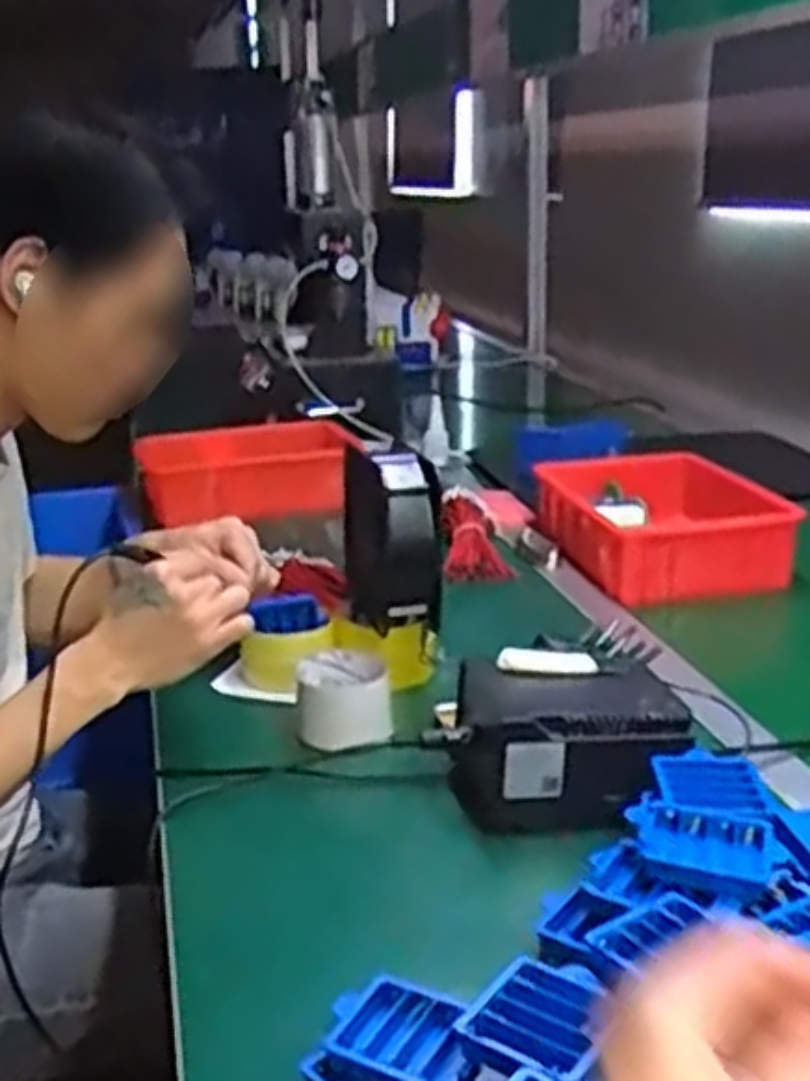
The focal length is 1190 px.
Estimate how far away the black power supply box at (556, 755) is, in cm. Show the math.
Edges: (452, 746), (692, 745)
Physical size ≈ 17.4 cm
Size in the image = √((692 - 452)² + (746 - 745)²) = 240 px
Depth = focal length · physical size / size in the image = 1190 · 17.4 / 240 = 86.3 cm
